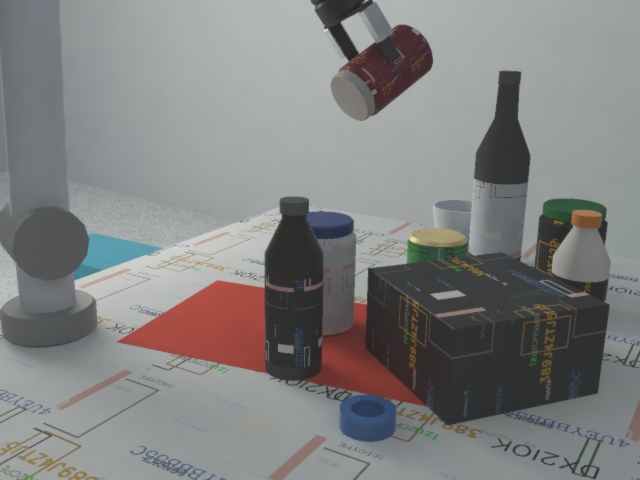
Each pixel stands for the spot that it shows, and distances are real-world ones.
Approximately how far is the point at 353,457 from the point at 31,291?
17.13 inches

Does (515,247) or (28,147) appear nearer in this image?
(28,147)

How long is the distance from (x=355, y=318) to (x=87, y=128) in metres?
4.63

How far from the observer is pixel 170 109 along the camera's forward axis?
456.5 cm

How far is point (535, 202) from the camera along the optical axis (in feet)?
10.42

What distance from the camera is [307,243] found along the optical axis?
749 mm

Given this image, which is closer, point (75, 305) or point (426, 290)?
point (426, 290)

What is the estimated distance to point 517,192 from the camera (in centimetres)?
103.1

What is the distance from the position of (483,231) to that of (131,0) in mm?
4069

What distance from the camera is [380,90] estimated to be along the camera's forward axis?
3.358ft

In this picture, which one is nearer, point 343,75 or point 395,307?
point 395,307

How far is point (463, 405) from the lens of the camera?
0.70 metres

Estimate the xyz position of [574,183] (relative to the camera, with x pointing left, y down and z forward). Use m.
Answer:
(-1.051, -0.233, 3.050)

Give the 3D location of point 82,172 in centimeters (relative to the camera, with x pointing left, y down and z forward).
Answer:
(171.4, -48.7, 532.8)

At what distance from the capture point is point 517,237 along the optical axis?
1055 millimetres

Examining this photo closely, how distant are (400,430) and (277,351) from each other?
159mm

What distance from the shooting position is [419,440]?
673mm
